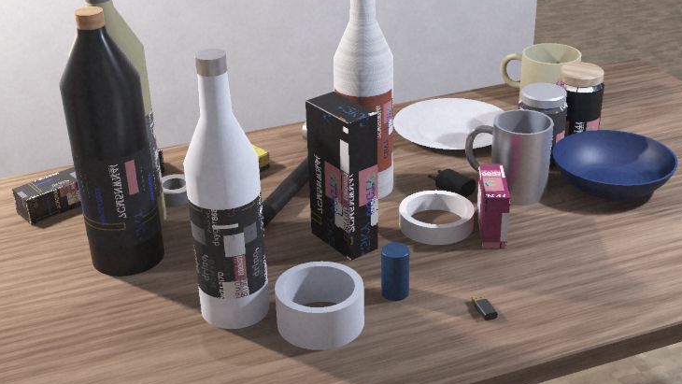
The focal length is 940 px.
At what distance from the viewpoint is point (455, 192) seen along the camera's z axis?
1.238 m

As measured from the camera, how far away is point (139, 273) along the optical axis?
3.636 feet

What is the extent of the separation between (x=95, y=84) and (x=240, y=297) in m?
0.274

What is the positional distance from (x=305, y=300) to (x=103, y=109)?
0.304 meters

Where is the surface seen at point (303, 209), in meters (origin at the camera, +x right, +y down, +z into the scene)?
(-0.050, 0.023, 1.229)

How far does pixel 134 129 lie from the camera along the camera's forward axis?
1.031m

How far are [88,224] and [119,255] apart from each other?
51 mm

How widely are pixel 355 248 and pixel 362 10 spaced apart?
0.288 m

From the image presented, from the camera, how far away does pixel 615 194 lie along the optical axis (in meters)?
1.191

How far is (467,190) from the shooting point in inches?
48.89

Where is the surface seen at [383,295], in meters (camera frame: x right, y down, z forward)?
(0.048, 0.117, 1.055)

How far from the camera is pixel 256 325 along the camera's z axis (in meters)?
1.016

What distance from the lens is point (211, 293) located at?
99.5 cm

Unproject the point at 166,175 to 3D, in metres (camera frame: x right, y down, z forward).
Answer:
(-0.247, -0.024, 1.322)

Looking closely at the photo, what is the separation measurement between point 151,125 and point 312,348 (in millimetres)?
359

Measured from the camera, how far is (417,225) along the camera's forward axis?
114.4cm

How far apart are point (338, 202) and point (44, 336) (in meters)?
0.362

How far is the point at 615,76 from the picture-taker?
1588mm

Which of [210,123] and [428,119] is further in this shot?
[428,119]
